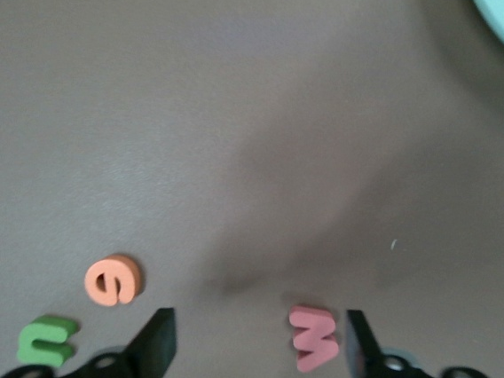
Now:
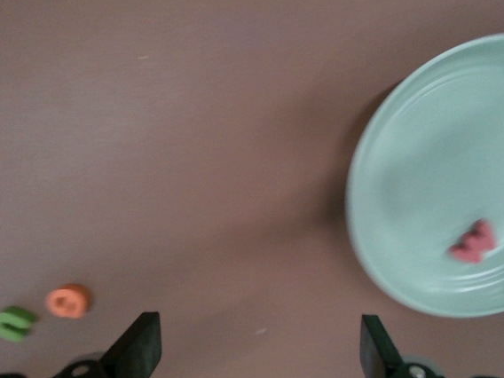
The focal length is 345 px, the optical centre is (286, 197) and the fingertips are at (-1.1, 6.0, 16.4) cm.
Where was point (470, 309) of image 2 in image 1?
out of view
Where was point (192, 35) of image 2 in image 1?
out of view
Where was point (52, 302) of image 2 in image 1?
[92, 284]
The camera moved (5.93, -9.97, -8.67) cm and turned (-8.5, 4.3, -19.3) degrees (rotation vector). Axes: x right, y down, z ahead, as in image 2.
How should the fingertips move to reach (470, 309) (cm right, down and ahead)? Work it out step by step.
In image 1: out of view, so can't triangulate
Estimated depth: about 26.5 cm
Right of the camera: about 14.4 cm
Down from the camera: about 8.7 cm
From the fingertips = (right, down, depth) - fingertips = (14.4, 8.7, 26.5) - (-1.1, 6.0, 16.4) = (15.5, 2.7, 10.1) cm
Between the fingers? no
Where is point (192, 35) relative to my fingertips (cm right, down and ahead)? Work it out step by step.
In image 1: out of view, so can't triangulate
Estimated depth: about 22.0 cm
Right of the camera: about -6.0 cm
Down from the camera: about -10.5 cm
From the fingertips = (right, down, depth) - fingertips = (-6.0, -10.5, 22.0) - (-1.1, 6.0, 16.4) = (-4.9, -16.5, 5.6) cm
Between the fingers? no
